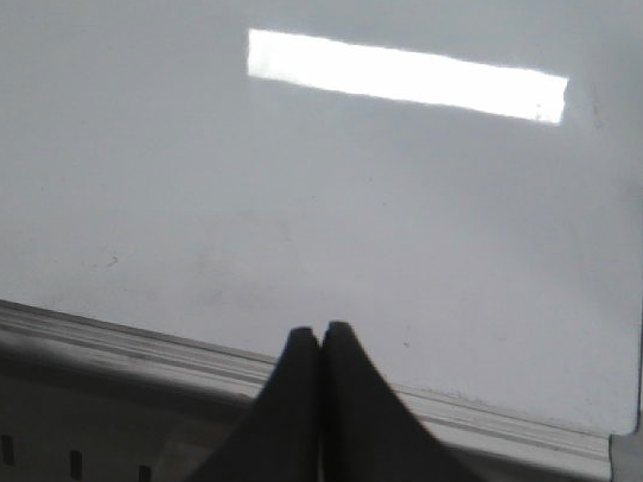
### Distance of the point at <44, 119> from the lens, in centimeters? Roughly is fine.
26 cm

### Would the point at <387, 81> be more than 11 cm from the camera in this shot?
Yes

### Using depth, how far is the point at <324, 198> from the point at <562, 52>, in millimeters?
128 mm

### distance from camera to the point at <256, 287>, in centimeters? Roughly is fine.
24 cm

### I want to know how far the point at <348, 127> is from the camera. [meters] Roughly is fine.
0.26 m

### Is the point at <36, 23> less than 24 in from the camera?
Yes

